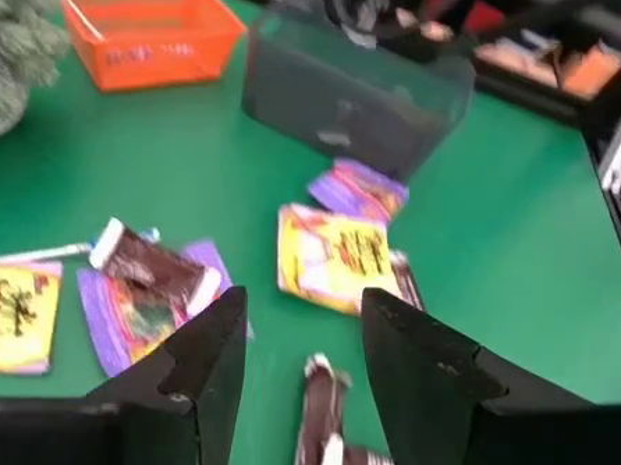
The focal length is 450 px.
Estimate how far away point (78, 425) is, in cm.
3.5
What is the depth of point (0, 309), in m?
0.25
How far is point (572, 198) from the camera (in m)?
0.47
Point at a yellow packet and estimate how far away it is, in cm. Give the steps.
Location: (333, 259)
Edge pixels: (278, 248), (394, 275)
Apparent span = √((394 − 278)² + (275 − 248)²) = 119 px
Actual span ≈ 8.6 cm
Distance from the camera = focal length × actual span ÷ apparent span = 450 × 8.6 ÷ 119 = 32.5 cm
